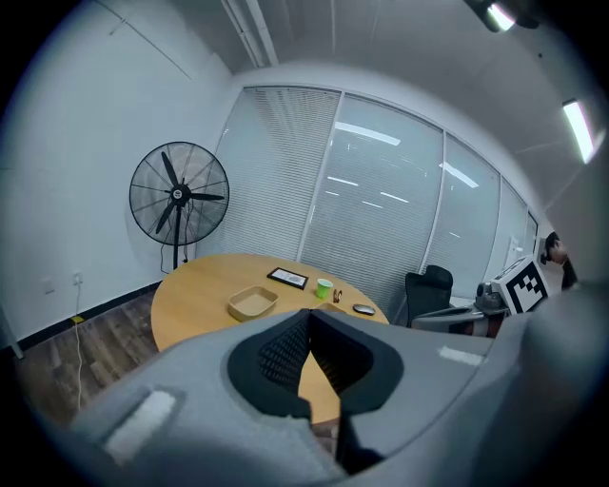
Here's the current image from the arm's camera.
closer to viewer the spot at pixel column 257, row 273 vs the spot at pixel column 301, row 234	The spot at pixel column 257, row 273
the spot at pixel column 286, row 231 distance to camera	46.7 inches
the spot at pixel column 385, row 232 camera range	43.3 inches
